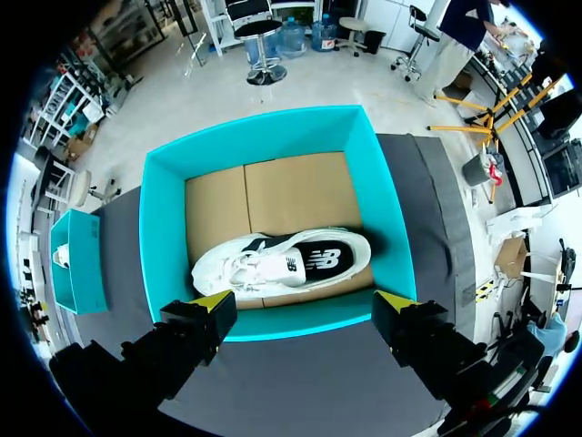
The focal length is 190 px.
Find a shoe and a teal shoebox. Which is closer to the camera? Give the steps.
Shoe: at (255, 266), depth ≈ 25.6 cm
Teal shoebox: at (285, 134), depth ≈ 29.4 cm
Compare the depths: 25.6 < 29.4
Closer: shoe
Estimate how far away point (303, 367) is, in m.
0.308
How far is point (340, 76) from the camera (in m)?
1.408
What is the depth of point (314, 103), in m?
1.323
